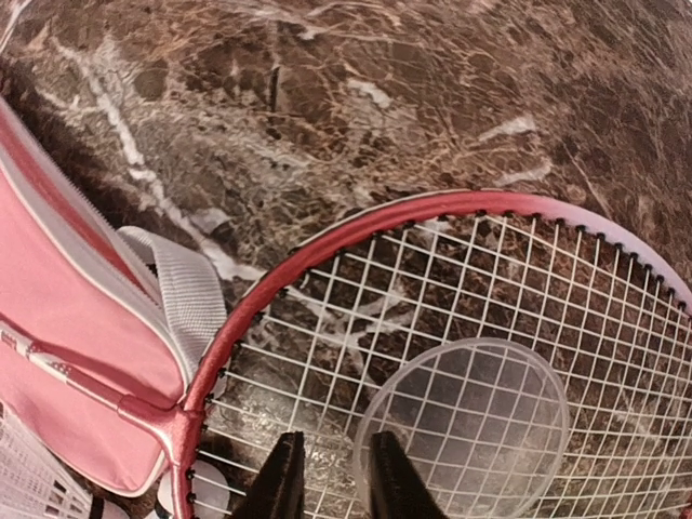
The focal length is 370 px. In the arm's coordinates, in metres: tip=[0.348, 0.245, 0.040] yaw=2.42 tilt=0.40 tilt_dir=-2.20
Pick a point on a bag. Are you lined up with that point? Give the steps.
Bag: pixel (80, 291)
Where the gripper would land: (340, 408)
Error right in the image ≈ -0.081 m
Error up in the image ≈ 0.042 m
Image right, in the arm's axes = (cos(yaw), sin(yaw)) = (cos(2.42), sin(2.42)) = (-0.751, 0.661)
Image up, in the arm's axes = (-sin(yaw), cos(yaw)) = (-0.661, -0.751)
Move = error right × image right + error up × image up = -0.081 × (-0.751, 0.661) + 0.042 × (-0.661, -0.751) = (0.033, -0.085) m
New position = tip + move = (0.348, 0.245) + (0.033, -0.085) = (0.381, 0.160) m
Length of the move = √(0.033² + (-0.085)²) = 0.091 m
Lined up (within 0.02 m)? 0.091 ≥ 0.02, so no
